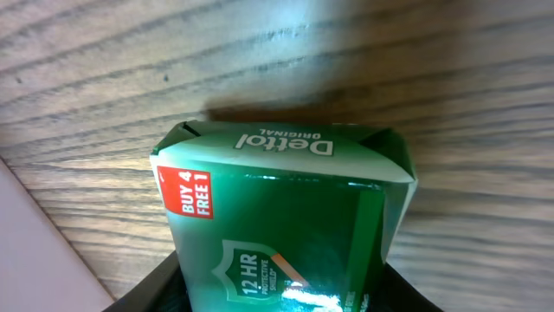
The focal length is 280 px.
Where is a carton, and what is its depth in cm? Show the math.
Location: (287, 194)
Edge pixels: (168, 216), (402, 216)
Apparent size = 402 - 168 = 234 px
Real size ≈ 4.9 cm
Depth = focal length * real size / apparent size = 280 * 4.9 / 234 = 5.9 cm
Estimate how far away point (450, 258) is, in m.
0.10
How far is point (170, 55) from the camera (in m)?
0.08
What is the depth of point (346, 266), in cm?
6.0
